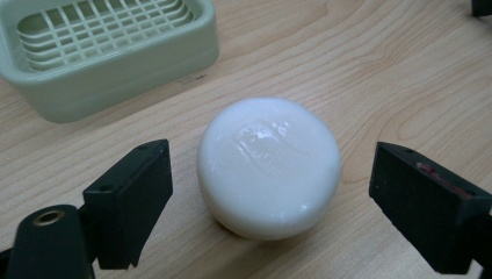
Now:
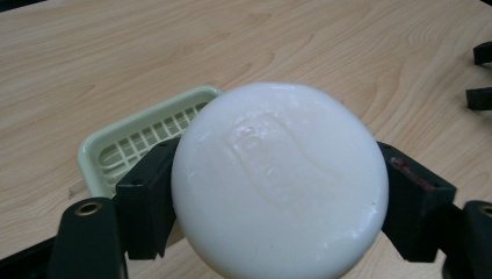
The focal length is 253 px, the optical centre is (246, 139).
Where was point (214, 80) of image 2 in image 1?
out of view
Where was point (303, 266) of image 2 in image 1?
moved
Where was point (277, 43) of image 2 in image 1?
out of view
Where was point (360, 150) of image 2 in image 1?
moved
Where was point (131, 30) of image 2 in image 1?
out of view
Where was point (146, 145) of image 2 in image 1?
[83, 21]
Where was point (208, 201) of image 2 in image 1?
moved
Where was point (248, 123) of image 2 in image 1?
moved
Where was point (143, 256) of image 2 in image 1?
on the gripper
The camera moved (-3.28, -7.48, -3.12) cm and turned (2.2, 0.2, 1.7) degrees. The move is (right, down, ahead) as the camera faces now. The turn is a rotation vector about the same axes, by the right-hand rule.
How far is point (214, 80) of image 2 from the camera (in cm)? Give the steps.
Same point in image 1: out of view, so can't triangulate
Depth ≈ 26.4 cm
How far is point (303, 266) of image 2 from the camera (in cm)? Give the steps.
Same point in image 1: it moved, so can't triangulate
Depth ≈ 6.0 cm
